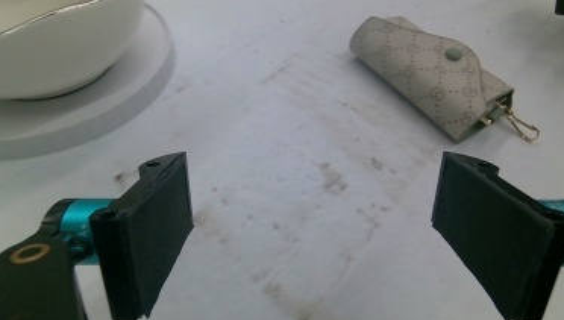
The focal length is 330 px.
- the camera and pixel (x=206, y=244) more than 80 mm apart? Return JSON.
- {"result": true}
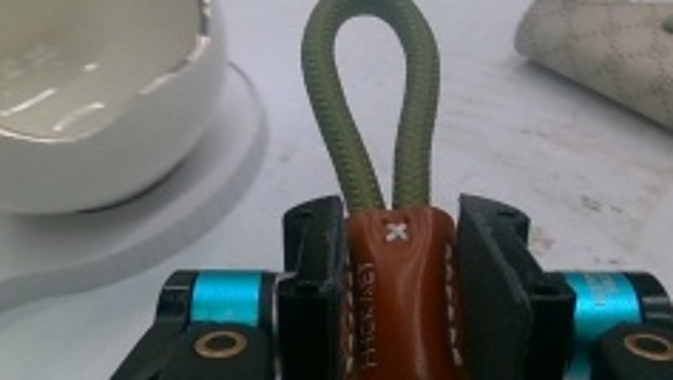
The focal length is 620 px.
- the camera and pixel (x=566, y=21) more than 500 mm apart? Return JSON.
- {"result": false}
